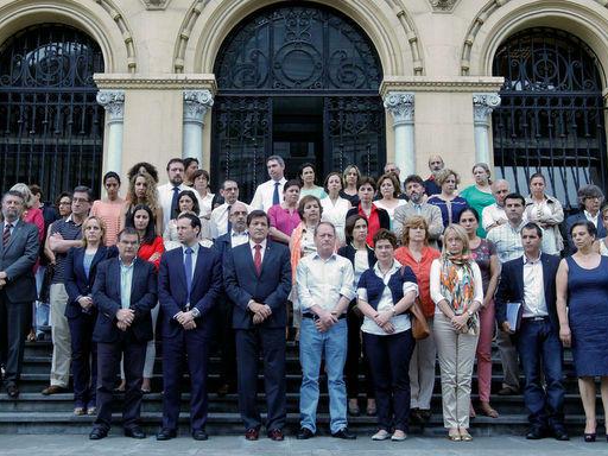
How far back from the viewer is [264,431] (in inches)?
256

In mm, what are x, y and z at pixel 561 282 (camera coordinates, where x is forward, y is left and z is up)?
(6704, -2453, -516)

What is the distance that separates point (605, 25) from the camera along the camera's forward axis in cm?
1258

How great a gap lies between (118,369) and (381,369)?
98.0 inches

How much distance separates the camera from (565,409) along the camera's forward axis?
717 cm

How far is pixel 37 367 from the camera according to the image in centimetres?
795

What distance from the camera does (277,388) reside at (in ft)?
21.0

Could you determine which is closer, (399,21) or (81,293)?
(81,293)

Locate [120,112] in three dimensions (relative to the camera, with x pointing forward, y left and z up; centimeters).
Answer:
(1205, 315, 199)

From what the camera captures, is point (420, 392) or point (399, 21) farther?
point (399, 21)

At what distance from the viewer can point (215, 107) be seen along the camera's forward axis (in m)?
12.7

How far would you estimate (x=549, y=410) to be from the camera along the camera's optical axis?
6523 millimetres

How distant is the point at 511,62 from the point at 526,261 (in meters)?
7.08

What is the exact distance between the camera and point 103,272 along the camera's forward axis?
6712mm

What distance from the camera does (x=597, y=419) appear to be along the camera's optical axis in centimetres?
682

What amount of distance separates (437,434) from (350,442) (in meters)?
0.95

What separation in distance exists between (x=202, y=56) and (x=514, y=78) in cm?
571

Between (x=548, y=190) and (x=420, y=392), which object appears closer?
(x=420, y=392)

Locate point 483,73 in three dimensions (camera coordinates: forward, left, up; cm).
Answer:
(1234, -316, 272)

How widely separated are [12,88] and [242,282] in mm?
8292

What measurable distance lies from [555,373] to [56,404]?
4.90 meters
